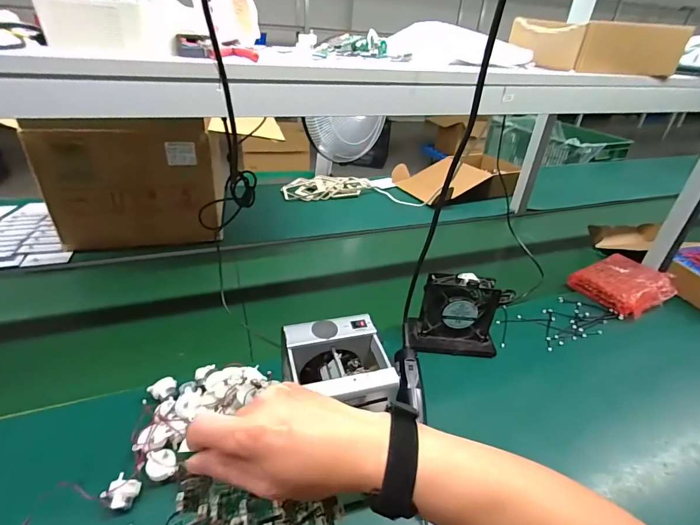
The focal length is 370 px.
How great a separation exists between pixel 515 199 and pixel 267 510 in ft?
3.899

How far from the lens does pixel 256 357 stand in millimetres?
646

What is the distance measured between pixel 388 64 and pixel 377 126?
0.880 m

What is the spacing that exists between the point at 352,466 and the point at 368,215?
40.71 inches

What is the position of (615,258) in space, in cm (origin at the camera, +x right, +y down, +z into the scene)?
(62.8, -1.0, 86.4)

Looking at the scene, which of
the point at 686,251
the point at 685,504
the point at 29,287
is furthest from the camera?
the point at 686,251

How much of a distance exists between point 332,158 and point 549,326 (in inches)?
39.70

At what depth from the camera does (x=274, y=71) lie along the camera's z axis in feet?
1.432

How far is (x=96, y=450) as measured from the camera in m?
0.571

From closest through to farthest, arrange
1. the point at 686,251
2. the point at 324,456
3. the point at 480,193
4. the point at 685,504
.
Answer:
the point at 324,456 → the point at 685,504 → the point at 686,251 → the point at 480,193

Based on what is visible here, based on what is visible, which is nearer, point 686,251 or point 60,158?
point 60,158

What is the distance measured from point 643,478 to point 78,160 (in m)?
1.136

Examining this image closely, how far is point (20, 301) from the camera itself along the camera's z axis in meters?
0.753

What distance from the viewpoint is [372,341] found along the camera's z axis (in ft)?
1.646

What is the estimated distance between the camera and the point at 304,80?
456 millimetres

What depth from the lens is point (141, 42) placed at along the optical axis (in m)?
0.380

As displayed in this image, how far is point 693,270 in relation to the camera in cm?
80.5

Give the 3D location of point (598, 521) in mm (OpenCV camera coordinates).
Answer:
(162, 169, 240)

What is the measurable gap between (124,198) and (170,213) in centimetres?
9.6

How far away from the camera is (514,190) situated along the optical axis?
47.86 inches

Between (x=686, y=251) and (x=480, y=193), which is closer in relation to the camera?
(x=686, y=251)

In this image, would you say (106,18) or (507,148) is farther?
(507,148)

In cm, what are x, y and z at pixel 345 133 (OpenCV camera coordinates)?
(-1.6, -45.7, 129.1)
